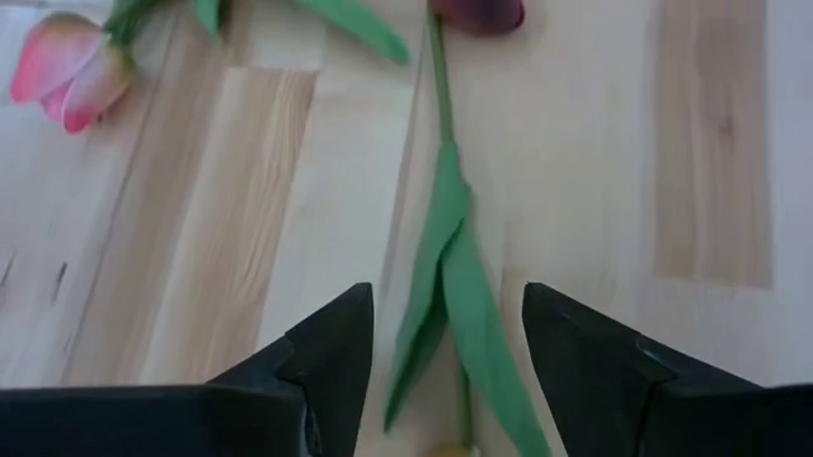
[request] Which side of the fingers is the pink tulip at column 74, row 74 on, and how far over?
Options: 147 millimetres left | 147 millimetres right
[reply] 147 millimetres left
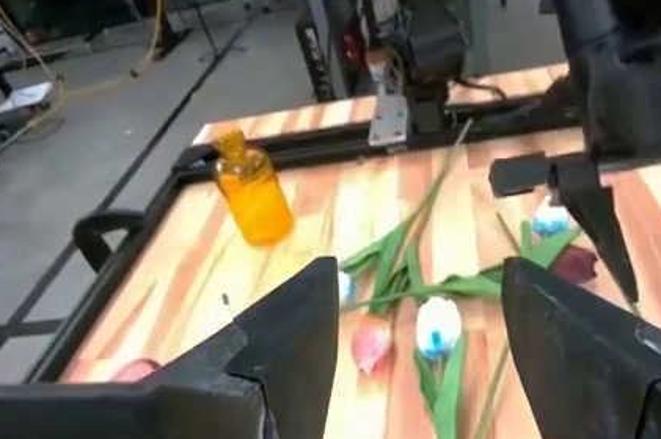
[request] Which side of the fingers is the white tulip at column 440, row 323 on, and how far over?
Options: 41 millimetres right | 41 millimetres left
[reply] 41 millimetres right
